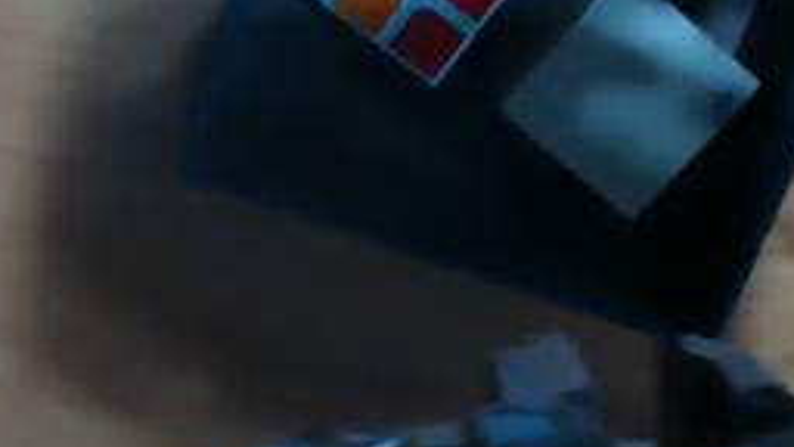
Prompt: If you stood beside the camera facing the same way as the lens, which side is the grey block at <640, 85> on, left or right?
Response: right

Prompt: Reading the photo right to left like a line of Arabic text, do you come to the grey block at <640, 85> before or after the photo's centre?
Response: before

